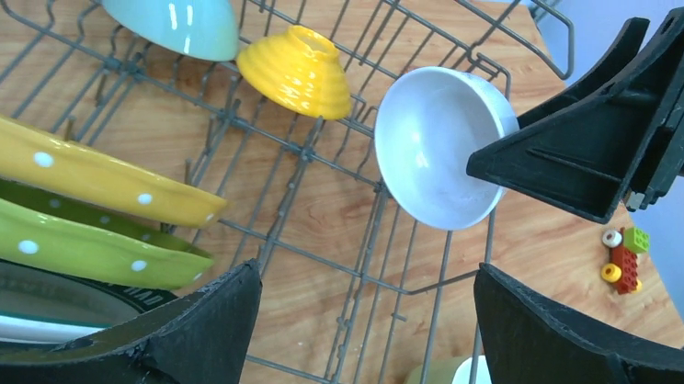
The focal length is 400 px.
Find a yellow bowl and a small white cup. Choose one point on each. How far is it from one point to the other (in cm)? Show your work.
Yellow bowl: pixel (290, 66), depth ≈ 37.2 cm
Small white cup: pixel (446, 114), depth ≈ 29.8 cm
Offset in the image plane ≈ 14.8 cm
Depth offset = 37.2 − 29.8 = 7.4 cm
Straight-line distance = √(offset in the image plane² + depth offset²) = √(14.8² + 7.4²) = 16.5 cm
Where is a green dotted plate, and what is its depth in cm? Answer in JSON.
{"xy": [40, 230], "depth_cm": 17.1}
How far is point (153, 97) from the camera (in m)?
0.42
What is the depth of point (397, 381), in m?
0.43
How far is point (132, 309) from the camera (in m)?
0.28
